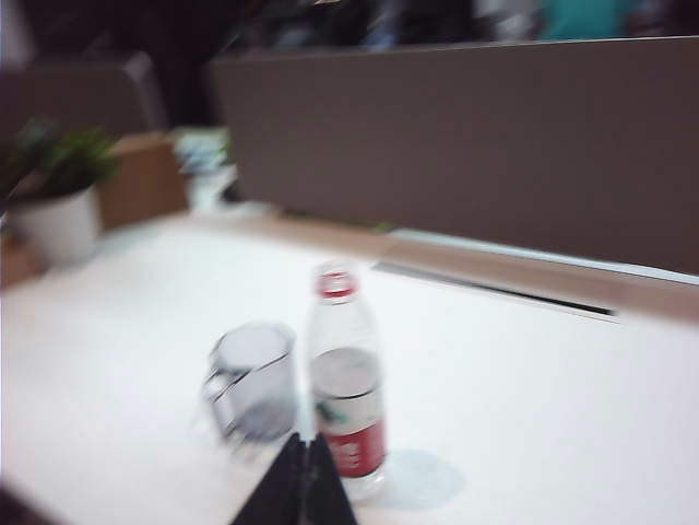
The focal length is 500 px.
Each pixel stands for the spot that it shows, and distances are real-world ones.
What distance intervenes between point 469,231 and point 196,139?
1287 millimetres

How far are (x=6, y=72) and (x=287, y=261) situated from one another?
3.699 ft

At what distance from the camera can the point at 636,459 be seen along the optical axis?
1.543 ft

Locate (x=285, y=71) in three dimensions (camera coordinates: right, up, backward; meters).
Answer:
(-0.129, 0.348, -0.917)

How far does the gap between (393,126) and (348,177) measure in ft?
0.477

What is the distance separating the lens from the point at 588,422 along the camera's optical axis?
51.4 centimetres

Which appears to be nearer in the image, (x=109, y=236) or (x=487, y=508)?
(x=487, y=508)

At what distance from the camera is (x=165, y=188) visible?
1.120 metres

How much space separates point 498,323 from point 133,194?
0.815 meters

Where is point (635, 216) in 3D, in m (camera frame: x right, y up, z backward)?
(0.407, 0.065, -0.727)

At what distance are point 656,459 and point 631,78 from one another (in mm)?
468

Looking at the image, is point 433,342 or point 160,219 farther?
point 160,219

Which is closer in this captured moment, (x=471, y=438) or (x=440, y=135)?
(x=471, y=438)

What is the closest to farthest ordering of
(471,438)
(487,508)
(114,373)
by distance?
(487,508), (471,438), (114,373)

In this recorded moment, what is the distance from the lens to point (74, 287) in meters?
0.881

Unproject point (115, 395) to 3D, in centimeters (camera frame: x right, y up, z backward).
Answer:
(-29.2, -16.3, -60.7)

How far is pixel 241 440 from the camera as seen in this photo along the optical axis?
0.519m

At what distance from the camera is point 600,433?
0.501m

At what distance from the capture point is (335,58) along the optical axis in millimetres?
851

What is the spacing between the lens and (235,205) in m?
1.214

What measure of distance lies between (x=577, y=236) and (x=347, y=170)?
42.0cm

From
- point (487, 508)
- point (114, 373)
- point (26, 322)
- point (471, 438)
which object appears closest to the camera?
point (487, 508)

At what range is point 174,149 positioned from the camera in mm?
1100
